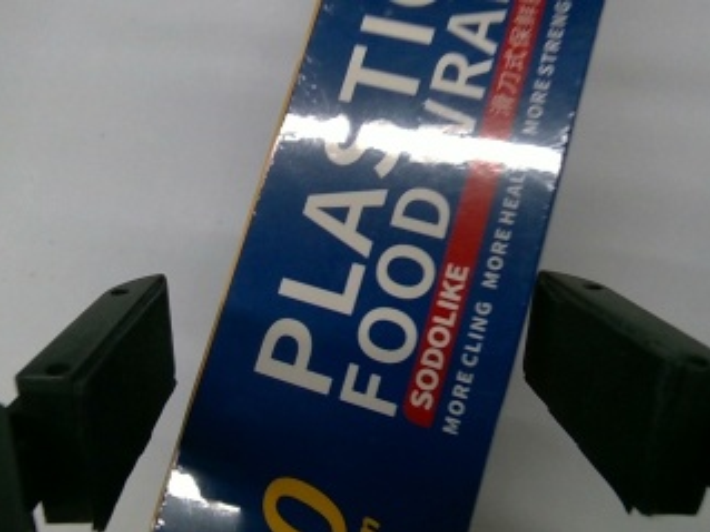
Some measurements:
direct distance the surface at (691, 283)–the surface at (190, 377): 13.7 cm
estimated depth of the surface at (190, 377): 13.4 cm
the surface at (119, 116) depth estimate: 14.7 cm
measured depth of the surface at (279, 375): 8.2 cm
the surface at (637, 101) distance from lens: 14.1 cm
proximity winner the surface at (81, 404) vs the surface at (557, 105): the surface at (81, 404)
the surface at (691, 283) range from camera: 13.4 cm
